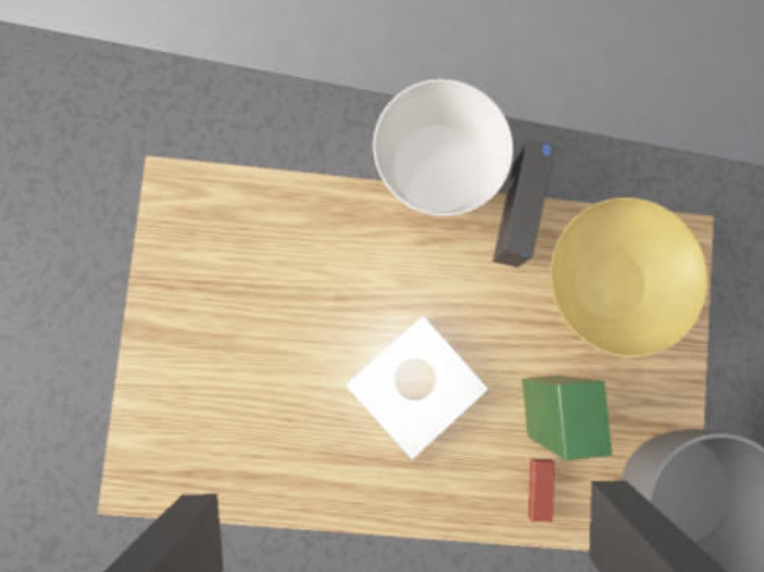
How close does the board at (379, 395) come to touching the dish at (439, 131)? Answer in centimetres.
9 cm

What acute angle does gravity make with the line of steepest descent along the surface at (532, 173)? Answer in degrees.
90°

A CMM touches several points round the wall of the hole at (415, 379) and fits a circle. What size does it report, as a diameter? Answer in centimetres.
4 cm

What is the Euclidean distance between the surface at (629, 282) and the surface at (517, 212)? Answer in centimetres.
13 cm

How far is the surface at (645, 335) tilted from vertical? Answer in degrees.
47°

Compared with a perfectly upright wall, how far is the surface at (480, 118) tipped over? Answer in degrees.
21°

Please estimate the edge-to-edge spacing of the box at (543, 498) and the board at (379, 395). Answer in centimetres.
7 cm

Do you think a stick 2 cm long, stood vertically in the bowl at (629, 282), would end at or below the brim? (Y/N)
Y

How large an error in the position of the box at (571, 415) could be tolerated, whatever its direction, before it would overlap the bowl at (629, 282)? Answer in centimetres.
3 cm

